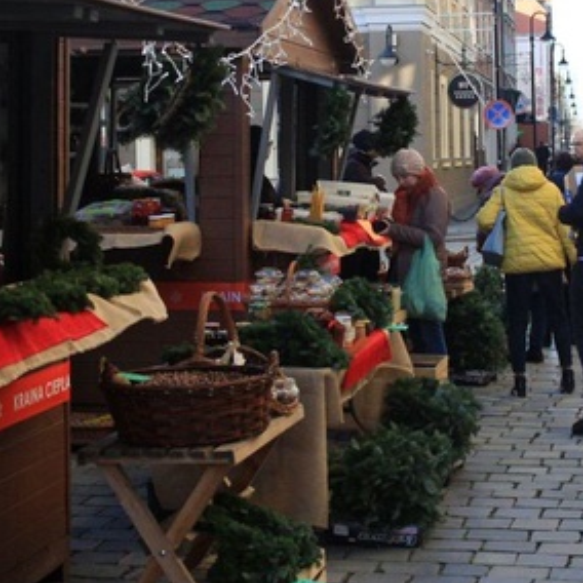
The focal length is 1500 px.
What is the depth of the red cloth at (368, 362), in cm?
774.2
